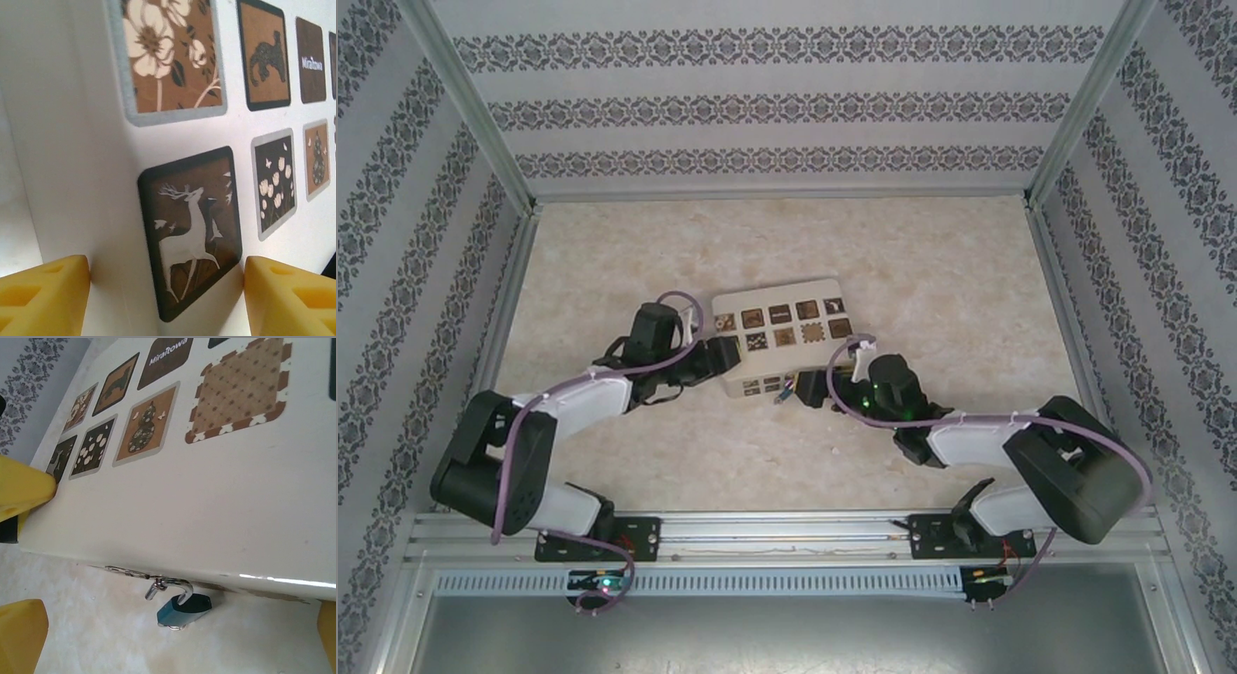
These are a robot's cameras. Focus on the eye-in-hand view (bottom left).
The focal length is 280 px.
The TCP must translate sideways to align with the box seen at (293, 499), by 2.7 centimeters right.
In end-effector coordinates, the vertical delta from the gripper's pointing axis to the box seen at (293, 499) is 4.5 centimeters up.
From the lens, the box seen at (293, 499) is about 6.7 centimeters away.
